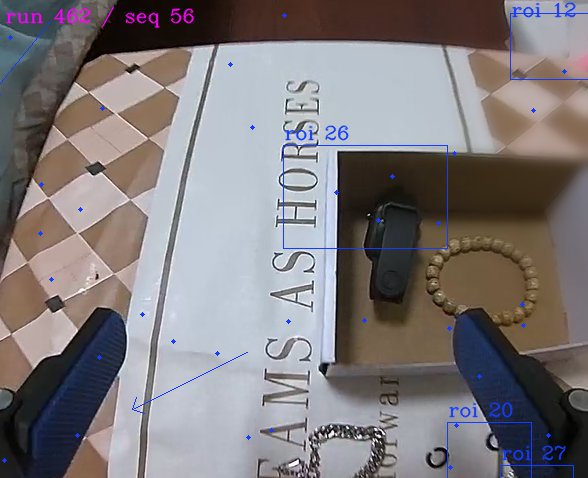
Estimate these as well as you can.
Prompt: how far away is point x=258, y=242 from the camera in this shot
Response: Approximately 293mm.

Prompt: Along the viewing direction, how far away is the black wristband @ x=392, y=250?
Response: Depth: 232mm.

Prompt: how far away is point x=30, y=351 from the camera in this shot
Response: Around 261mm.

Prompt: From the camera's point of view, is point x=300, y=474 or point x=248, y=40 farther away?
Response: It would be point x=248, y=40.

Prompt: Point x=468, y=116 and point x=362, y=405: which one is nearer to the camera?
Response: Point x=362, y=405 is in front.

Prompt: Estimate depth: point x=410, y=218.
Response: Its depth is about 239mm.

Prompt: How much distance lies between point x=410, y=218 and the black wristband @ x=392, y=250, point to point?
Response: Close to 24mm.

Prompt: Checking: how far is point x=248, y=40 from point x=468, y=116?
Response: It comes to 860mm.

